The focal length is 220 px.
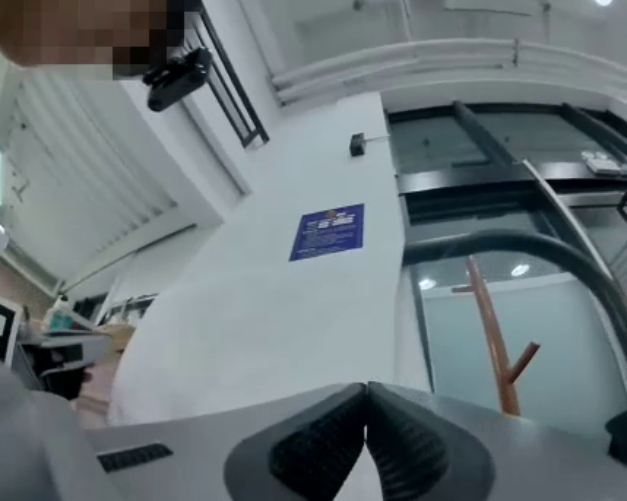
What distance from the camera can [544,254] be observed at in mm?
144

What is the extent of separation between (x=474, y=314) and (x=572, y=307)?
1.634ft

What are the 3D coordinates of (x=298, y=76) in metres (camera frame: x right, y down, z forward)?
(-0.304, -2.370, 2.715)

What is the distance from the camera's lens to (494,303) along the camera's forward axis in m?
0.74

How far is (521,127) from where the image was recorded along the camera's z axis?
5.815ft

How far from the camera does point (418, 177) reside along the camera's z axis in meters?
1.33

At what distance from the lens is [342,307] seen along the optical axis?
0.65 metres

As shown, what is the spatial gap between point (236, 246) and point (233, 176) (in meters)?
0.60

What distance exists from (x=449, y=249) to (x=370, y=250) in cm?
56.5

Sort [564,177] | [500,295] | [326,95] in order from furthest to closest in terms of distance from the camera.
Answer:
[326,95]
[564,177]
[500,295]

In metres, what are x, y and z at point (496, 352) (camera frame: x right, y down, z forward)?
(0.341, 0.194, 0.300)

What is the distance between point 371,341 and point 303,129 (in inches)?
87.20

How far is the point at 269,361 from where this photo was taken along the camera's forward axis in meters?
0.64

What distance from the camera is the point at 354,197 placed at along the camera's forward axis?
99.9 centimetres

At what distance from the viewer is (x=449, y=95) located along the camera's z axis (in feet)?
7.31

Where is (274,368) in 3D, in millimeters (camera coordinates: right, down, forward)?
(-129, 346, 614)

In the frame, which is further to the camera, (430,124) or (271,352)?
(430,124)

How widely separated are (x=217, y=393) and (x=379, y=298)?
62.2cm

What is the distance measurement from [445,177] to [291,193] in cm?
97.0

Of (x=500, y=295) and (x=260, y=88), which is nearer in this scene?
(x=500, y=295)

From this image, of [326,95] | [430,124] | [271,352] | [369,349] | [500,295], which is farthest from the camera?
[326,95]

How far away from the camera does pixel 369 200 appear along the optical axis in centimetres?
94.5

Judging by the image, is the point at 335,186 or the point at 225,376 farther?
the point at 335,186
